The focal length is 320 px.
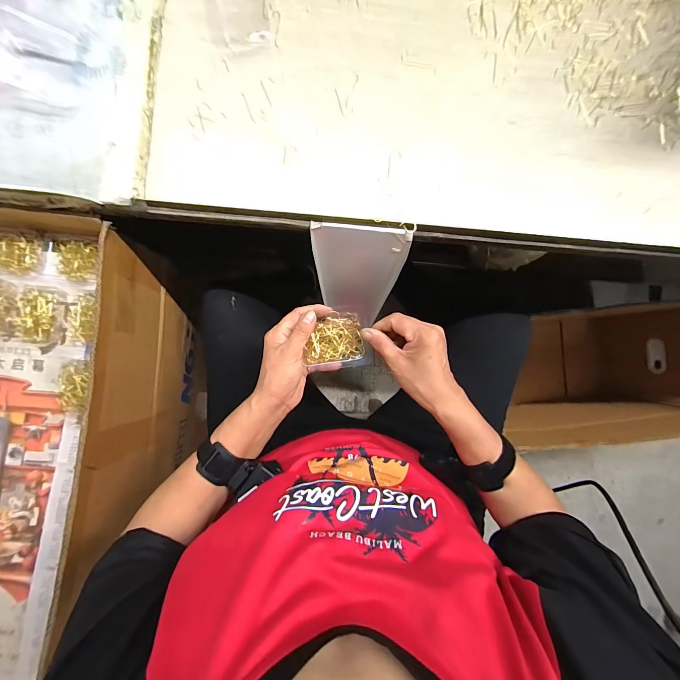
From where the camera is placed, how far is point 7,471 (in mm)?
404

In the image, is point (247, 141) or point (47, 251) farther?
point (47, 251)

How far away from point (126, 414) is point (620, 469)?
5.121ft

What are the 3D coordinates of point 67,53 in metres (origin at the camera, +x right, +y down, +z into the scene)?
(-0.297, -0.312, 0.346)

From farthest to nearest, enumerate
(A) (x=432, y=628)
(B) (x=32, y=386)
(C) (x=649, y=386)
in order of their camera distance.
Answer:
(C) (x=649, y=386) → (B) (x=32, y=386) → (A) (x=432, y=628)

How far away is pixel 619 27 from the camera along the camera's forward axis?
1.217 feet

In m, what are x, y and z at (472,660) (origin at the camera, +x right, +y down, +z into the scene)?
(0.079, 0.190, 0.188)

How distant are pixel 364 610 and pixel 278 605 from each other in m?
0.06

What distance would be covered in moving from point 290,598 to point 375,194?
14.84 inches

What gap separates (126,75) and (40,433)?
1.459 ft

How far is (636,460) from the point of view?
1161mm

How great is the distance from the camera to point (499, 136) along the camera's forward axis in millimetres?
361

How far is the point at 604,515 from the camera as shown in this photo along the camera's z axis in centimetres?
114.7

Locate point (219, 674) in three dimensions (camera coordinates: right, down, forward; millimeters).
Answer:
(-70, 196, 186)

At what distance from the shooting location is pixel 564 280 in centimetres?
105.4

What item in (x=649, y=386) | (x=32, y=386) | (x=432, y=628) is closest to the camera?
(x=432, y=628)

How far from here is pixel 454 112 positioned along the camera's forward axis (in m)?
0.36

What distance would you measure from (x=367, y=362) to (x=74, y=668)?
33.0cm

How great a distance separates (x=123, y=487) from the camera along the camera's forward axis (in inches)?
17.31

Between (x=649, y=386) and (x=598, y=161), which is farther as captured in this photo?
(x=649, y=386)

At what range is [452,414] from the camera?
1.103ft

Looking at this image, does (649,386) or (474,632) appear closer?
(474,632)

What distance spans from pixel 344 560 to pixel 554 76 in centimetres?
54.7
